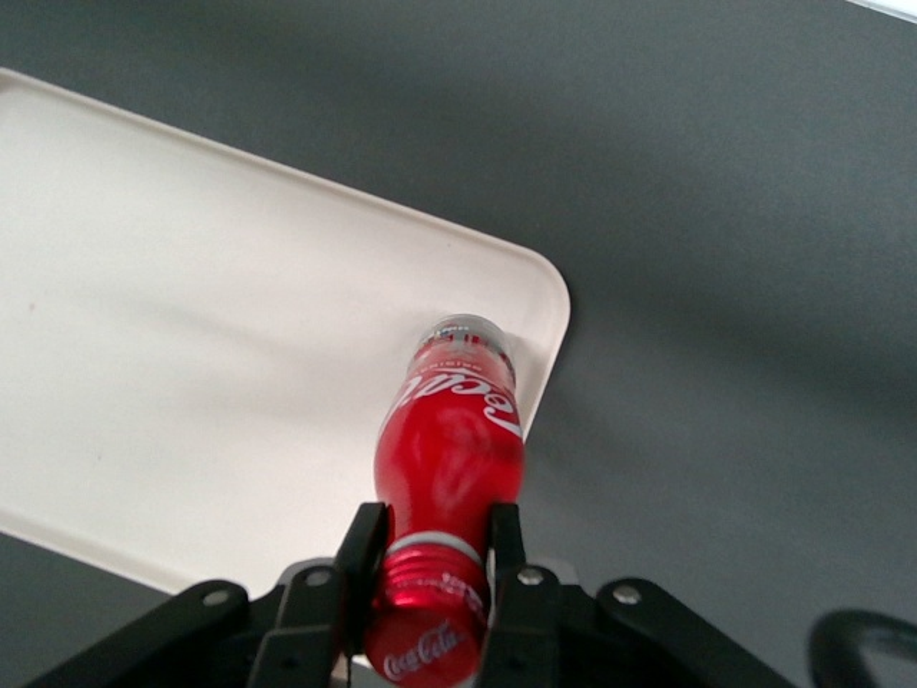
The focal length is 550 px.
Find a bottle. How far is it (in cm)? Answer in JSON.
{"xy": [450, 437], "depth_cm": 16.0}
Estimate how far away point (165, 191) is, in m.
0.322
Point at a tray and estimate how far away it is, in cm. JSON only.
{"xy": [218, 308], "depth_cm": 32.5}
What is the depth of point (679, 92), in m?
0.305
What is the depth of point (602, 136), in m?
0.309
